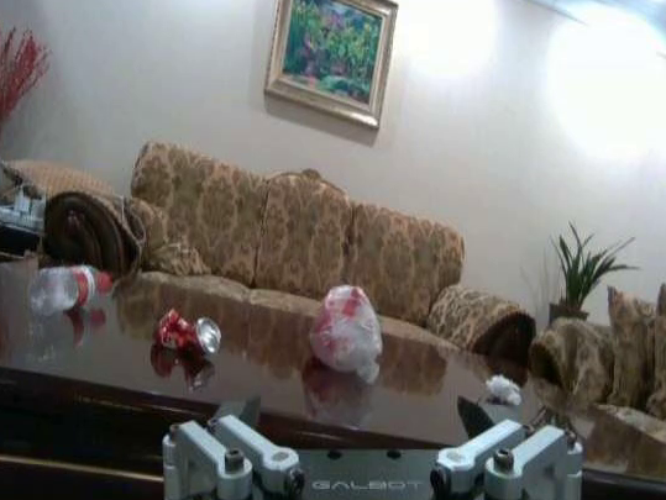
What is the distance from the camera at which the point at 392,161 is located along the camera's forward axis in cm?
294.1

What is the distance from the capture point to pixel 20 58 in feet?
7.917

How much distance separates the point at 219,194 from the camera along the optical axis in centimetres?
243.8

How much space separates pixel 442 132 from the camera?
3001 millimetres

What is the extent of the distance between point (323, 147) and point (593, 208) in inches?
87.54

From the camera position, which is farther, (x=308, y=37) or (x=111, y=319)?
(x=308, y=37)

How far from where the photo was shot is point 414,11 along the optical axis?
2.939m

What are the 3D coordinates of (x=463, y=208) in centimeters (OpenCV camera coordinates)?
(99.2, -23.8, 304.4)

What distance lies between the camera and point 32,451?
0.573 metres

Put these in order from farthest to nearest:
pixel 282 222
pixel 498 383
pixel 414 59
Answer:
pixel 414 59, pixel 282 222, pixel 498 383

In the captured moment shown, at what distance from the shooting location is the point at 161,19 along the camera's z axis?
2.648 metres

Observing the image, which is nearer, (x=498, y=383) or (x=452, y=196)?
(x=498, y=383)

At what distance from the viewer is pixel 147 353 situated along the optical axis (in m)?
0.716

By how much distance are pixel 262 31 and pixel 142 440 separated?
8.366 ft

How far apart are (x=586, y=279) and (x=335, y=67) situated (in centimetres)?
212.0

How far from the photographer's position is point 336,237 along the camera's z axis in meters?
2.561

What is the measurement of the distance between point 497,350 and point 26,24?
3.116 m

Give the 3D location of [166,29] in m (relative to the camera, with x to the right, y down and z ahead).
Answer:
(-1.083, -1.078, 2.656)

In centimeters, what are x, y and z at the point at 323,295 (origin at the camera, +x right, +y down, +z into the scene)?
(-5.7, 20.8, 243.7)

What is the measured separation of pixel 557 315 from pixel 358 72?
194.6 cm

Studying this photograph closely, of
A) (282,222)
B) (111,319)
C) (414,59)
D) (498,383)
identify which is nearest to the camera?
(111,319)

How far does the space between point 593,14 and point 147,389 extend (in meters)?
3.799

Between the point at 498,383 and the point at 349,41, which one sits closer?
the point at 498,383
